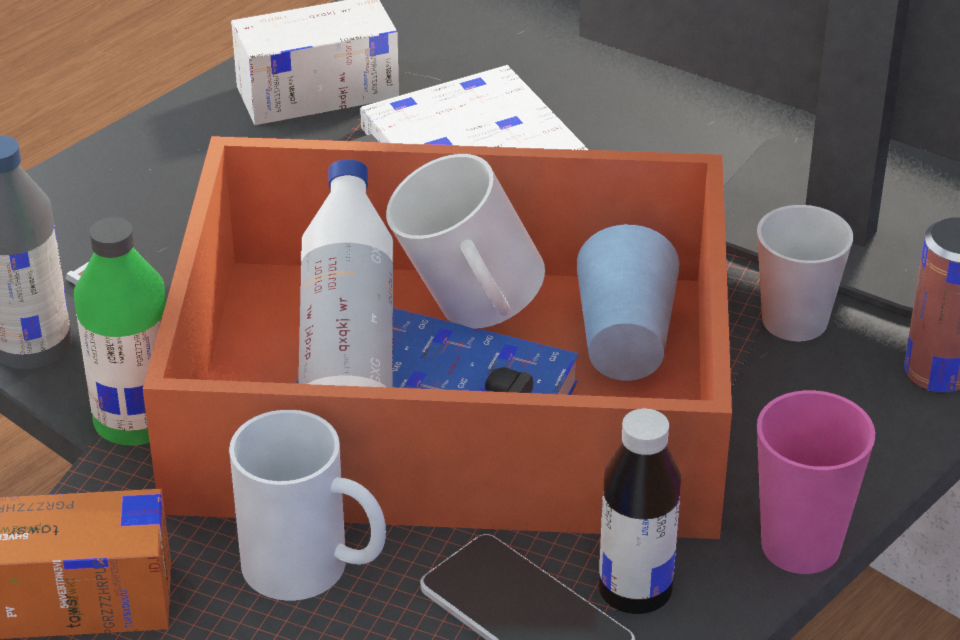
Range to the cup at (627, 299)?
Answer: about 5.4 feet
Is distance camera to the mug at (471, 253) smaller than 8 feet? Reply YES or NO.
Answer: YES
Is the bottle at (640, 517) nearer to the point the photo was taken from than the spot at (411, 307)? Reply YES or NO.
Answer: YES
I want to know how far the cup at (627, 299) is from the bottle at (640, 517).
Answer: about 0.8 feet
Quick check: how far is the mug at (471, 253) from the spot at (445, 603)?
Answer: about 0.9 feet
